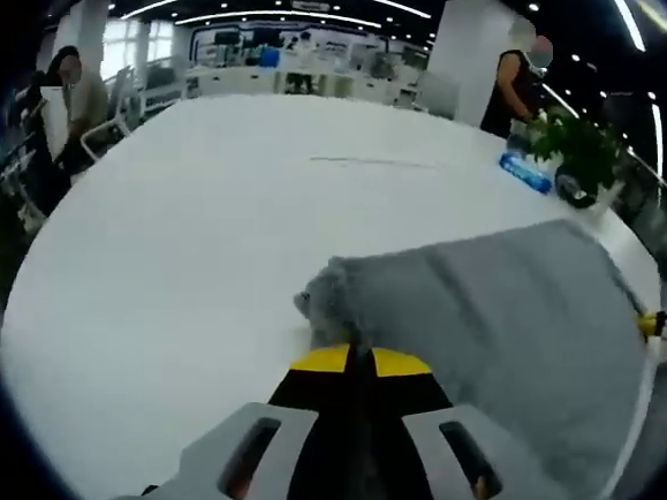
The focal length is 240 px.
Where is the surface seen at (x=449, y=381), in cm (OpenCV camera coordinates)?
(7.0, 8.3, 12.3)

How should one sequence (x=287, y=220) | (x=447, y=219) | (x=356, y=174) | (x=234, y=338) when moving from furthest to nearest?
1. (x=356, y=174)
2. (x=447, y=219)
3. (x=287, y=220)
4. (x=234, y=338)

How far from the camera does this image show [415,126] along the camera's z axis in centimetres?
61.1

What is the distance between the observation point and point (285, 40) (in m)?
3.76

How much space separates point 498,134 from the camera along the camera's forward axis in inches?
48.49

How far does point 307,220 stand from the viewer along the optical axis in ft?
0.73

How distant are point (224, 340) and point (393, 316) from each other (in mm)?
105

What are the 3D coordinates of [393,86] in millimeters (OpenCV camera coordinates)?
(642, -1866, 2285)

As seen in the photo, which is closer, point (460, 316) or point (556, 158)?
point (460, 316)

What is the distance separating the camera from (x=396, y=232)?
0.23 m

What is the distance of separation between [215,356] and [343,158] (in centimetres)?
30.7

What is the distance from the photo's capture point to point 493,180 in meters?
0.41

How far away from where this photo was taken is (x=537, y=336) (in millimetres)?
146

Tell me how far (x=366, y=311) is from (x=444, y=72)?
3.93 m

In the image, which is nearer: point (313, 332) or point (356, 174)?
point (313, 332)

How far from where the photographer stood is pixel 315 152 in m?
0.34

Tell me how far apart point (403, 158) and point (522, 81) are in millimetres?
1444

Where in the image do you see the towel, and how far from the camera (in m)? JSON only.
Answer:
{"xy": [520, 312], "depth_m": 0.165}
